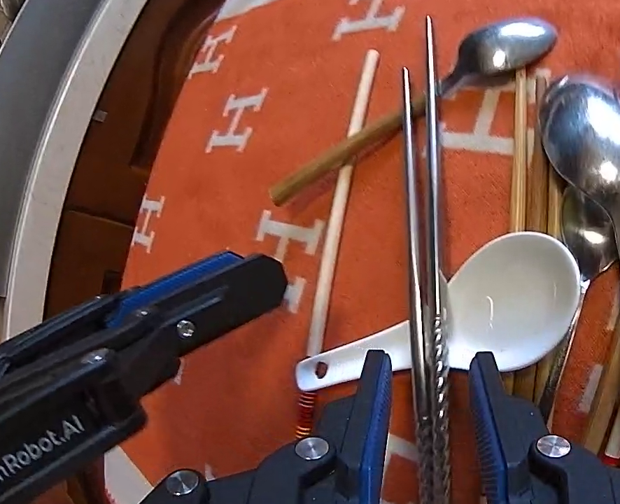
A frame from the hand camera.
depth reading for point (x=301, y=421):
18.4cm
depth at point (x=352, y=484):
7.3cm
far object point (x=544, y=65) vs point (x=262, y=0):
Point (x=262, y=0)
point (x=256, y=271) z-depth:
14.0cm
